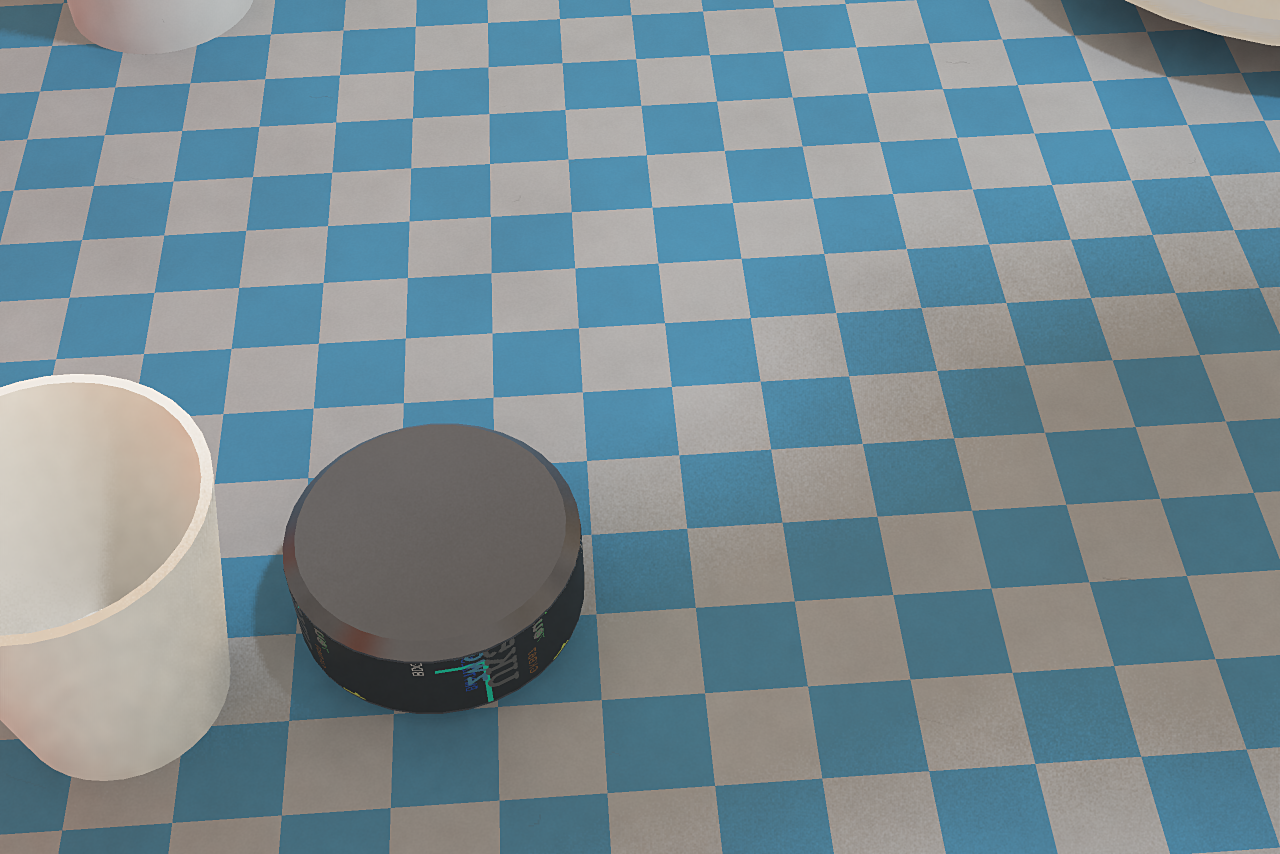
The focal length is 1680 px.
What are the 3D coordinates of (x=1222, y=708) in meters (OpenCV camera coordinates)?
(0.165, 0.080, 0.474)

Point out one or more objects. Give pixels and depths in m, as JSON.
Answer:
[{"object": "can", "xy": [436, 567], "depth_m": 0.467}]

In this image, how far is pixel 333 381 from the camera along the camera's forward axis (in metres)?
0.561

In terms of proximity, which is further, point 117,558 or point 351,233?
point 351,233

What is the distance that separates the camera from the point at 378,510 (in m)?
0.481

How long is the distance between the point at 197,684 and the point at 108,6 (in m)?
0.330

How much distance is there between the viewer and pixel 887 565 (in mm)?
509

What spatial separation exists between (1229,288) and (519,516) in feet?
0.890

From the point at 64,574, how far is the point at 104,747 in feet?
0.203

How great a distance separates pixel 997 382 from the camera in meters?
0.556

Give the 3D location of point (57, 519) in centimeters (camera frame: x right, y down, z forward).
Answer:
(-16.4, 2.6, 47.2)

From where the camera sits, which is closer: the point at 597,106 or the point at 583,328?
the point at 583,328

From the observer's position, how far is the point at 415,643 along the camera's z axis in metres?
0.452

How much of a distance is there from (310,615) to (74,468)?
0.253 ft

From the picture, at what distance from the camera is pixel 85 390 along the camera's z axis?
0.446 m

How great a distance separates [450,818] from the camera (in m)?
0.456

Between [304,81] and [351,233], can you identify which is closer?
[351,233]

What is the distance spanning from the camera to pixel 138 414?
0.447 m
